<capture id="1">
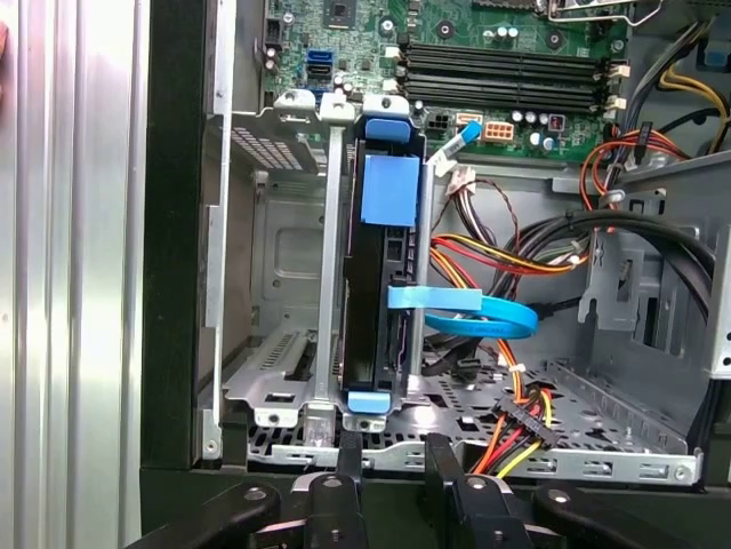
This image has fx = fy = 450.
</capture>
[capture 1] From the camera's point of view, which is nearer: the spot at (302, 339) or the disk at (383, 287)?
The disk at (383, 287).
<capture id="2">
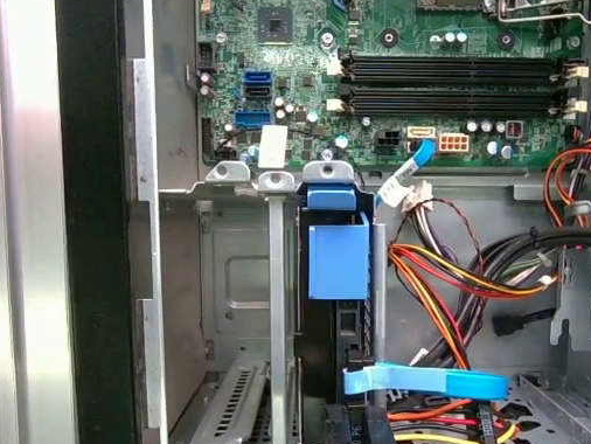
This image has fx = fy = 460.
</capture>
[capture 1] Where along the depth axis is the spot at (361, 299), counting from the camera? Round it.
18 cm.
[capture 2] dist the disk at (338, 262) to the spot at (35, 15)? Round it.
29 cm.
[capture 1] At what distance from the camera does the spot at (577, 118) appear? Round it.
31 cm.
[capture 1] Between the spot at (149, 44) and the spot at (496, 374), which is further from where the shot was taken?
The spot at (496, 374).
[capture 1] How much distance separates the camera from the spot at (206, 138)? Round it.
16 cm.
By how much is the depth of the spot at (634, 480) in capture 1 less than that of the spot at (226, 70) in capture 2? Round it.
13 cm.
